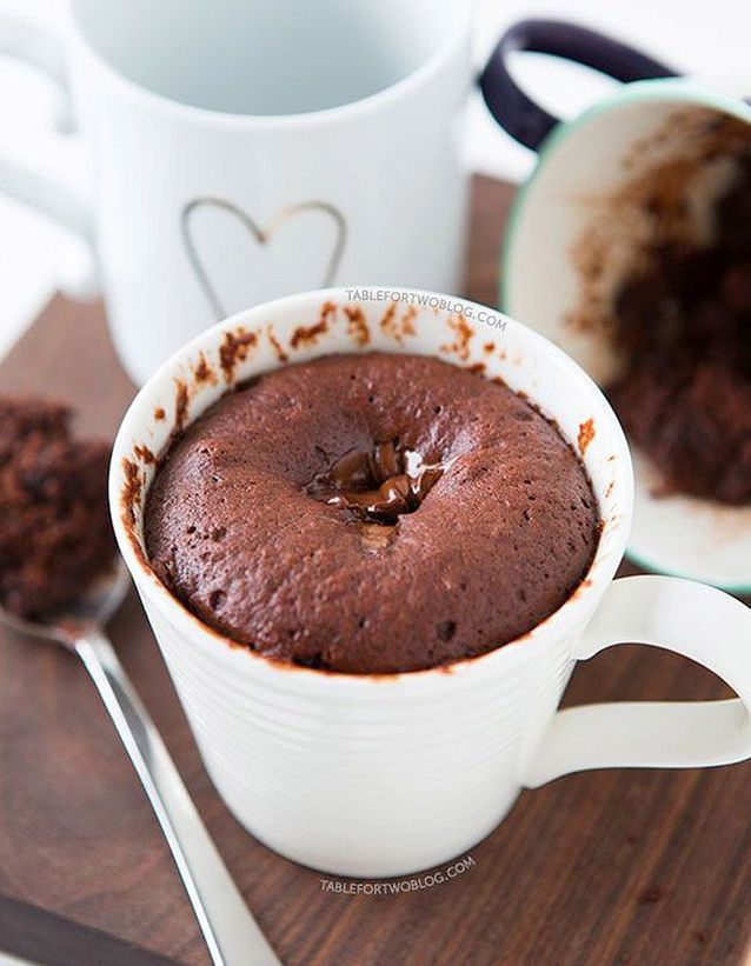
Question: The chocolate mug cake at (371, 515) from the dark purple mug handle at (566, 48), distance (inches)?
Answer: ~5.3 in.

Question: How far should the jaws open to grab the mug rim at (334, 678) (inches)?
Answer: ~3.3 in.

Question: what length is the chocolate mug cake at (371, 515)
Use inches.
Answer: ~3.0 in.

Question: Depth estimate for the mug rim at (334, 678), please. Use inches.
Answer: ~13.4 in.

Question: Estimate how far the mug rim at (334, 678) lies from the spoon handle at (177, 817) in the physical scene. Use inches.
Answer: ~3.0 in.

